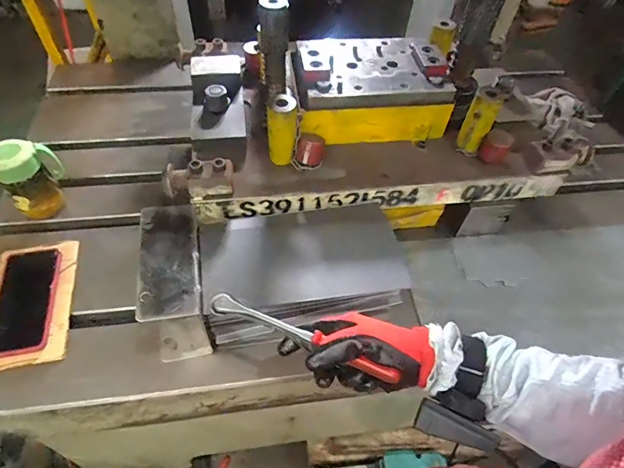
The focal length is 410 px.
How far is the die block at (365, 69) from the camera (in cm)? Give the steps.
Opposite edges: (298, 92), (453, 84)
Actual size ≈ 24.0 cm
Size in the image = √((453 - 298)² + (92 - 84)²) = 155 px
Depth = focal length × actual size / size in the image = 410 × 24.0 / 155 = 63.5 cm
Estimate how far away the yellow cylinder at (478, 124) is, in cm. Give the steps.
Opposite edges: (495, 87), (463, 153)
Actual size ≈ 11.1 cm
Size in the image = √((495 - 463)² + (153 - 87)²) = 73 px
Depth = focal length × actual size / size in the image = 410 × 11.1 / 73 = 62.3 cm
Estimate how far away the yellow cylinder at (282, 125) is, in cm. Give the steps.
Opposite edges: (282, 93), (282, 165)
Actual size ≈ 10.2 cm
Size in the image = 165 - 93 = 72 px
Depth = focal length × actual size / size in the image = 410 × 10.2 / 72 = 58.1 cm
